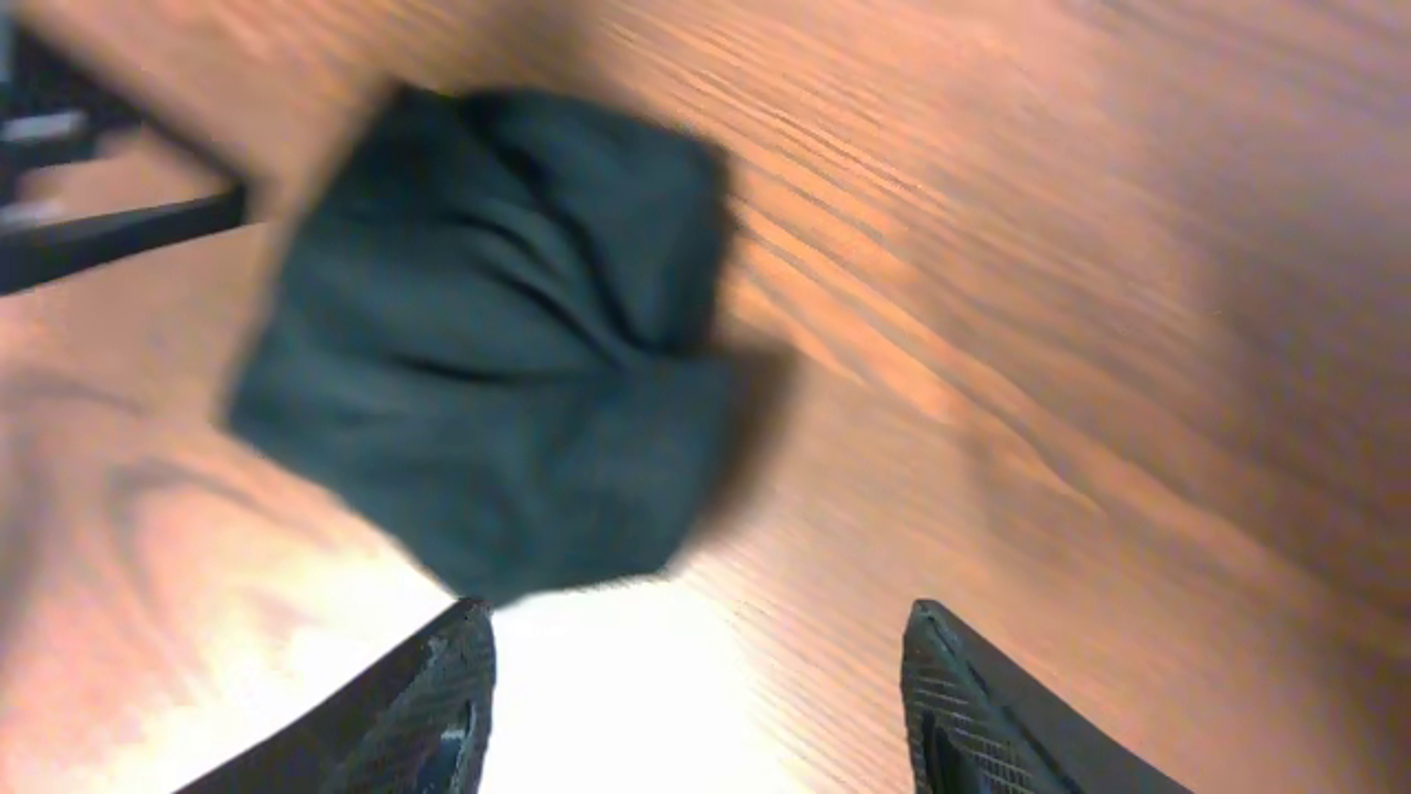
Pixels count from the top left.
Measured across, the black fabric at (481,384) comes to one hundred eighty millimetres.
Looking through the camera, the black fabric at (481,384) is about two hundred sixty-six millimetres away.
